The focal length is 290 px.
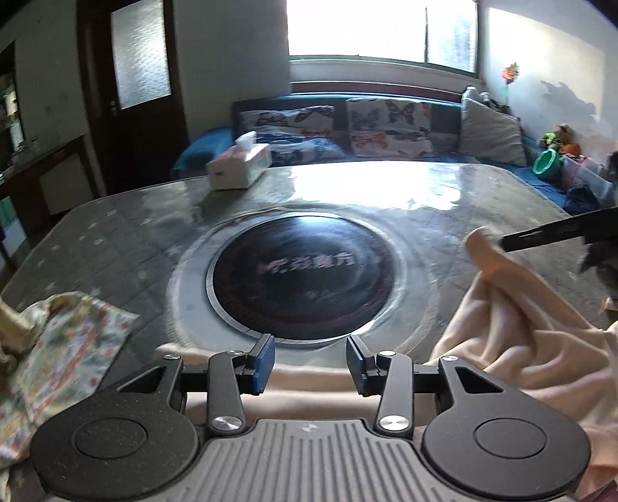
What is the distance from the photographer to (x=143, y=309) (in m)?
0.282

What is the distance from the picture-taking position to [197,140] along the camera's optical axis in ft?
4.613

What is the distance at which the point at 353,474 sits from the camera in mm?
44

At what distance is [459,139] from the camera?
5.940ft

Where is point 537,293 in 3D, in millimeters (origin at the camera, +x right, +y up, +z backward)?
(219, -22, -214)

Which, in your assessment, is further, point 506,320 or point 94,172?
point 94,172

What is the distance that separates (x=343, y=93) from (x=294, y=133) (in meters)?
0.581

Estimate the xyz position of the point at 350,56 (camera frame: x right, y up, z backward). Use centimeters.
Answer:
(37.2, 201.4, -213.1)

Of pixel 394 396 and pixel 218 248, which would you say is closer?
pixel 394 396

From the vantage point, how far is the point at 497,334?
0.216 m

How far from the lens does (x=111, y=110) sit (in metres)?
1.699

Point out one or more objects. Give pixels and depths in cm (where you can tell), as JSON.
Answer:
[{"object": "crumpled floral cloth", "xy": [58, 348]}, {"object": "counter", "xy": [116, 239], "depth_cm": 40.2}, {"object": "tissue box", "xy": [238, 167], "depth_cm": 48.4}, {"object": "round black cooktop", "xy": [305, 270], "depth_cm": 32.9}, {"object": "peach garment", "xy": [522, 348], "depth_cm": 20.0}]

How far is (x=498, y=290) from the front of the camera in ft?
0.803

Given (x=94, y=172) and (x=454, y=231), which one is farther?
(x=94, y=172)

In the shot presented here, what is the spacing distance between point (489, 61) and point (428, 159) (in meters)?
1.830

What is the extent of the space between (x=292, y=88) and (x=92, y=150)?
1704mm

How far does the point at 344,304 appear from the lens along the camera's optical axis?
0.286 meters

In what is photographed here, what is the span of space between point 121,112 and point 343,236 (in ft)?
8.004
